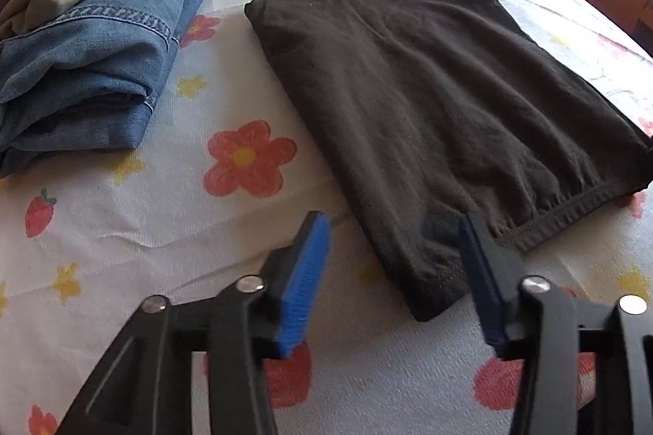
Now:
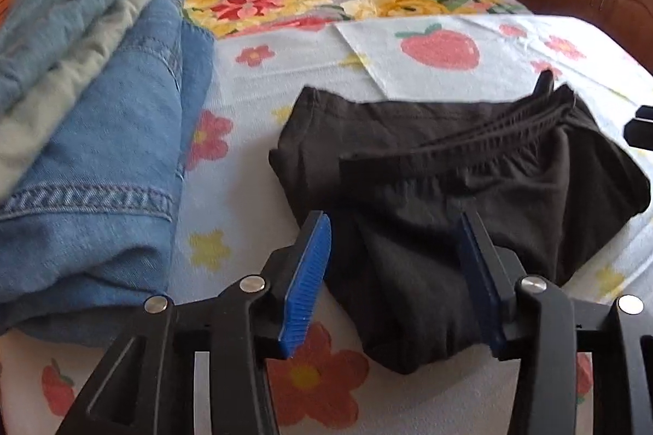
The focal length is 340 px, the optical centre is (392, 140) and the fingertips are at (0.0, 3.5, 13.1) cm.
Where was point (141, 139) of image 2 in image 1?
out of view
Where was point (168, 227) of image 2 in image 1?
[166, 47]
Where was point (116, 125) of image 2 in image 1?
out of view
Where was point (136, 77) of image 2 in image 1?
out of view
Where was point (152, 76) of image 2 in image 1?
out of view
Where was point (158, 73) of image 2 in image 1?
out of view
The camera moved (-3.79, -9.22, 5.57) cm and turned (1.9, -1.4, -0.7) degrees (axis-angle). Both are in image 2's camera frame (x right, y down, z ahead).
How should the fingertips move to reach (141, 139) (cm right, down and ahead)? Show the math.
Same point in image 1: out of view, so can't triangulate
Estimated depth ≈ 12.0 cm
Right of the camera ≈ -11.0 cm
Down from the camera ≈ -0.1 cm
Offset = (right, down, depth) - fingertips = (-11.0, -0.1, 12.0) - (0.0, 3.5, 13.1) = (-11.0, -3.6, -1.1) cm
If I closed now, would that point be between the fingertips? no
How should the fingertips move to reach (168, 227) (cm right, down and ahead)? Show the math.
Same point in image 1: (166, 47)
Lens distortion: too large to triangulate
Estimated depth ≈ 12.3 cm
Right of the camera ≈ -9.9 cm
Down from the camera ≈ 3.9 cm
Offset = (right, down, depth) - fingertips = (-9.9, 3.9, 12.3) - (0.0, 3.5, 13.1) = (-9.9, 0.4, -0.8) cm
If I closed now, would that point be between the fingertips? no
